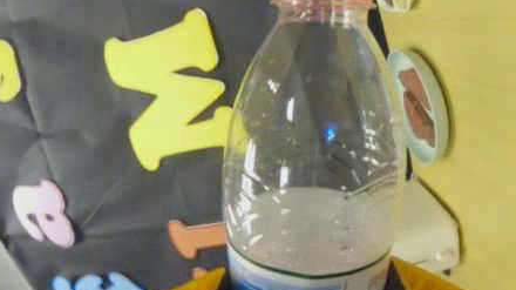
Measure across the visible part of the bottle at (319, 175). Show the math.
Real span: about 5.3 cm
Endpoints: (223, 165), (398, 184)
Span in the image = sqrt((398 - 223)^2 + (184 - 165)^2) = 176 px
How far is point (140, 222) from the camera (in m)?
0.959
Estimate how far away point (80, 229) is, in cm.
98.2
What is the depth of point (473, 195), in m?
0.563
